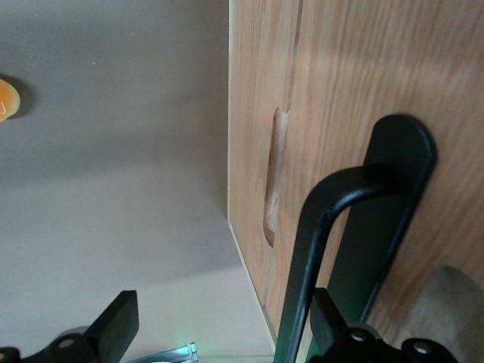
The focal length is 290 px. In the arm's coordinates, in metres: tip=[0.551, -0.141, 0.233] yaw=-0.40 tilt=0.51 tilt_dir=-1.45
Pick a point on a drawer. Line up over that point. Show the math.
Drawer: at (355, 91)
Going straight down, the gripper lands at: (179, 123)
Gap right in the image ≈ 0.067 m
Gap up in the image ≈ 0.096 m
Image right, in the arm's axes = (cos(yaw), sin(yaw)) = (cos(-0.40), sin(-0.40)) = (0.921, -0.389)
Image up, in the arm's axes = (-sin(yaw), cos(yaw)) = (0.389, 0.921)
Move = gap right * image right + gap up * image up = 0.067 * (0.921, -0.389) + 0.096 * (0.389, 0.921) = (0.099, 0.062) m
Goal = tip + move = (0.551, -0.141) + (0.099, 0.062) = (0.650, -0.079) m
Length of the move = sqrt(0.099^2 + 0.062^2) = 0.117 m
Lined up before the move (within 0.02 m)? 0.117 >= 0.02, so no
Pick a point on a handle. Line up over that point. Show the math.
Handle: at (355, 227)
Going straight down, the gripper lands at: (179, 123)
Gap right in the image ≈ 0.060 m
Gap up in the image ≈ 0.042 m, ignoring height (the point only appears below the landing spot because of the viewpoint)
Image right, in the arm's axes = (cos(yaw), sin(yaw)) = (cos(-0.40), sin(-0.40)) = (0.921, -0.389)
Image up, in the arm's axes = (-sin(yaw), cos(yaw)) = (0.389, 0.921)
Move = gap right * image right + gap up * image up = 0.060 * (0.921, -0.389) + 0.042 * (0.389, 0.921) = (0.072, 0.015) m
Goal = tip + move = (0.551, -0.141) + (0.072, 0.015) = (0.623, -0.126) m
Length of the move = sqrt(0.072^2 + 0.015^2) = 0.074 m
Lined up before the move (within 0.02 m)? 0.074 >= 0.02, so no
